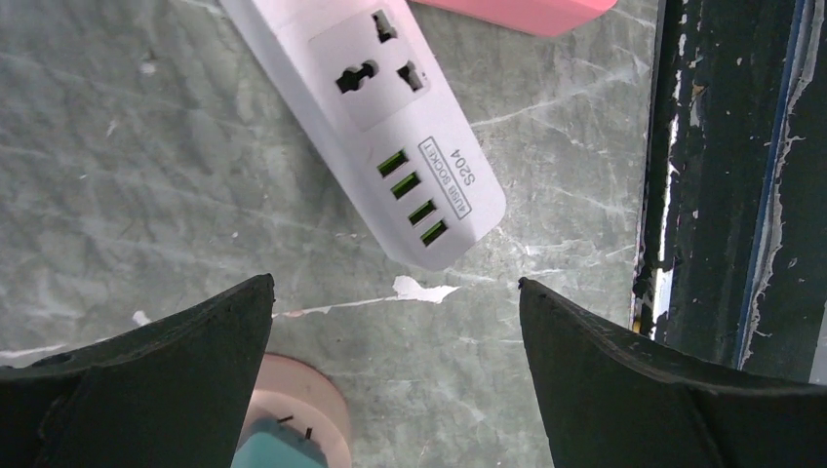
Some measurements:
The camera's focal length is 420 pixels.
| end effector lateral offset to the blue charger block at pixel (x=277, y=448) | 5 cm to the left |
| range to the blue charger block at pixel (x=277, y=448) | 18 cm |
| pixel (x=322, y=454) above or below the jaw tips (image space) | below |
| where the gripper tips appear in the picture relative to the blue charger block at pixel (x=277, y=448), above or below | above |
